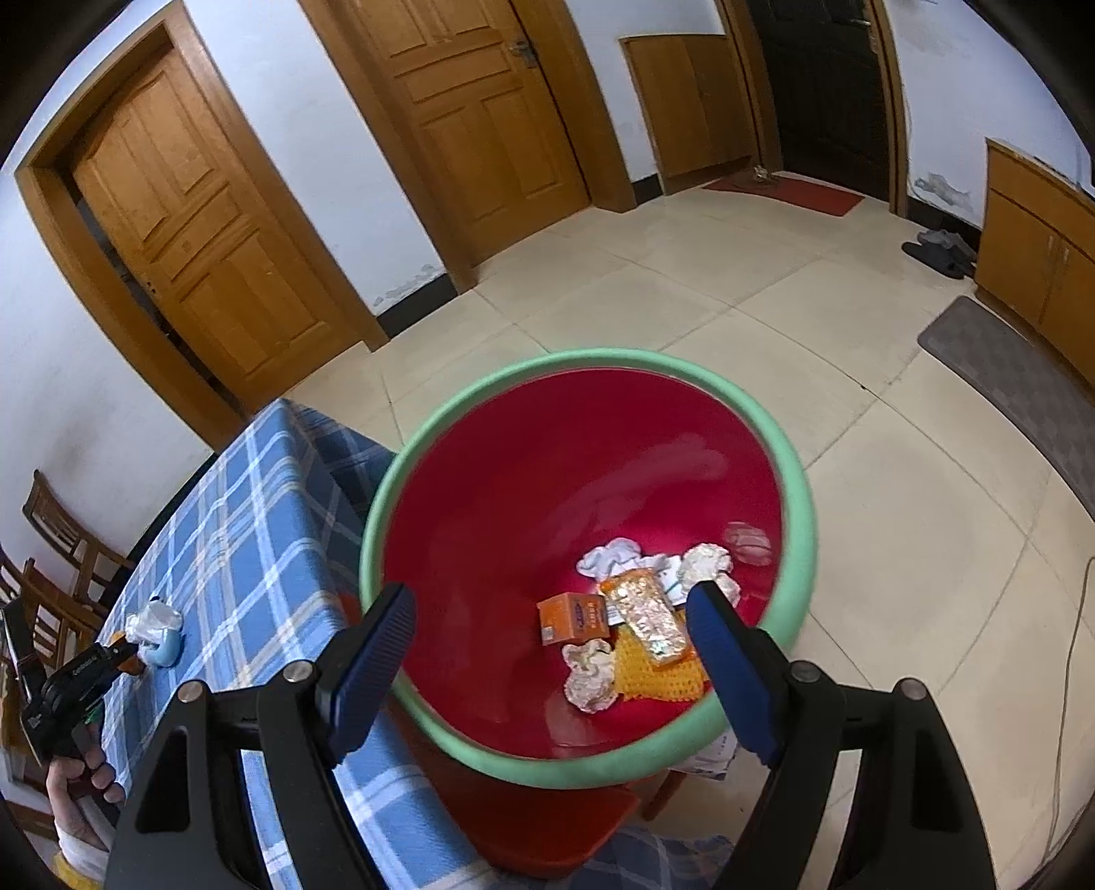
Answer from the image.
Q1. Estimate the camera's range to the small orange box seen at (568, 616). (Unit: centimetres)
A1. 36

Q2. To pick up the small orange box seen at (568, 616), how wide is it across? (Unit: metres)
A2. 0.06

